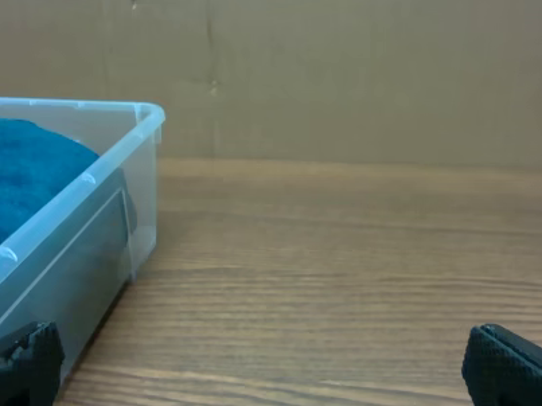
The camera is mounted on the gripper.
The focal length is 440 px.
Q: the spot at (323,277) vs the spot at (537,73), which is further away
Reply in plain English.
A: the spot at (537,73)
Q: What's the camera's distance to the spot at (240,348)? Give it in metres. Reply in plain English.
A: Approximately 0.330 metres.
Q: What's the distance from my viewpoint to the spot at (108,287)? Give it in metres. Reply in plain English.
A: Maybe 0.347 metres.
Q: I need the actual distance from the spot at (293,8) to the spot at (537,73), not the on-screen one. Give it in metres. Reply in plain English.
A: Approximately 0.331 metres.
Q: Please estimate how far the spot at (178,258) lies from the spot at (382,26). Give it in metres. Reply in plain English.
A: Around 0.388 metres.
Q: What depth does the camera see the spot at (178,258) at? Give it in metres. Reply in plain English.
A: Roughly 0.426 metres.
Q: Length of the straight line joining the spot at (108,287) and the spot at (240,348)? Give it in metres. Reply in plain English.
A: Roughly 0.116 metres.
